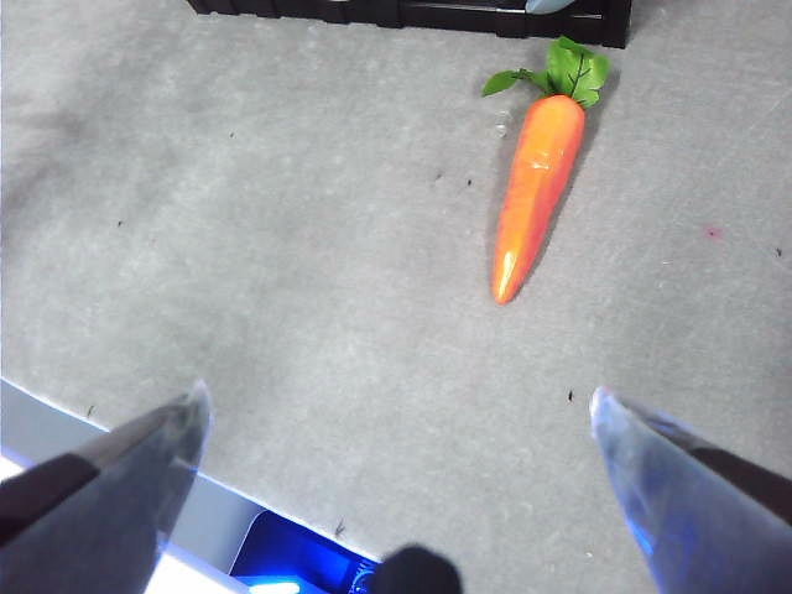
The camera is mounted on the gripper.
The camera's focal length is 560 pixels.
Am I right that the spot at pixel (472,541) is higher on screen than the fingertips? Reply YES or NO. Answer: NO.
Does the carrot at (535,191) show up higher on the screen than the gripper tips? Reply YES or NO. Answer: YES.
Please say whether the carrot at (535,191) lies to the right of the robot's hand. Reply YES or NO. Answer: YES
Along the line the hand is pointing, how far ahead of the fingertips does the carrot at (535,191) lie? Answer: Around 232 millimetres forward.
